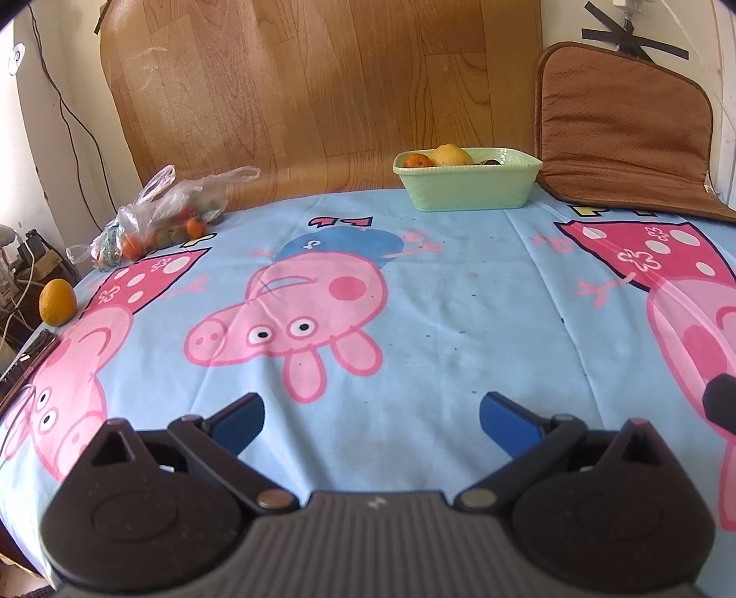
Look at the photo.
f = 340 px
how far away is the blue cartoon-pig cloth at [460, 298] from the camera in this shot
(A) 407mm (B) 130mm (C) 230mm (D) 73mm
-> C
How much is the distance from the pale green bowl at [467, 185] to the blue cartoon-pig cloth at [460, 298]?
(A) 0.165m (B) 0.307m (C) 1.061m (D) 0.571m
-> A
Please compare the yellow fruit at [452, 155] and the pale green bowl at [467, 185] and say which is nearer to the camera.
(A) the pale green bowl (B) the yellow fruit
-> A
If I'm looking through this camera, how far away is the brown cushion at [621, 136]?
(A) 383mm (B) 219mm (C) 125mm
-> A
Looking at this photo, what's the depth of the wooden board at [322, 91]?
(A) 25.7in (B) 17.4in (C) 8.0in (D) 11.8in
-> B
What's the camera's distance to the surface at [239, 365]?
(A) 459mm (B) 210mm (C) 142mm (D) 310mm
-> B
